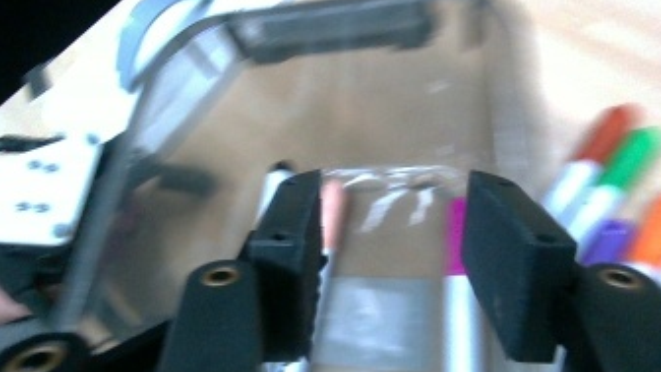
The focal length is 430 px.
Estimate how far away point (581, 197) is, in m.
0.234
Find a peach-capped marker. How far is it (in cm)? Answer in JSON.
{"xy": [583, 170], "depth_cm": 23.9}
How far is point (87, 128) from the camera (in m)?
0.387
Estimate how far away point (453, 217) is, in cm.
25.8
